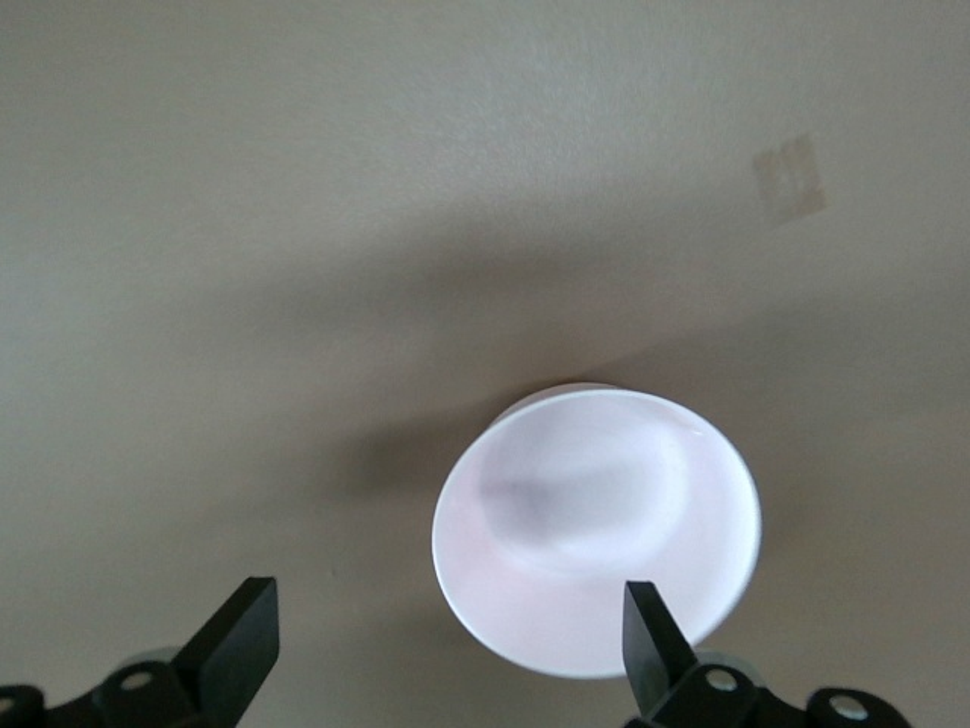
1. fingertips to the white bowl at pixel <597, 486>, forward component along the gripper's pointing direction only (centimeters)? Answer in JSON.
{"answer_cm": 8.8}
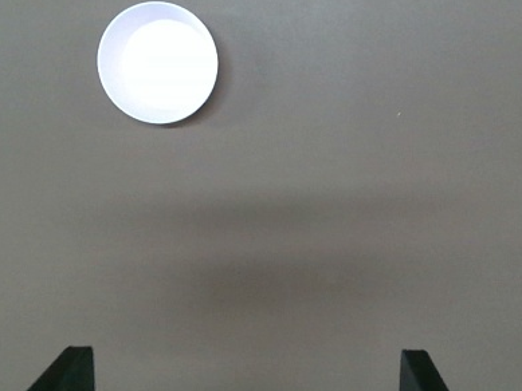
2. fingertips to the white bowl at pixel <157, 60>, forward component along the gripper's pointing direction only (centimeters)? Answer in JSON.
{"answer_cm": 39.9}
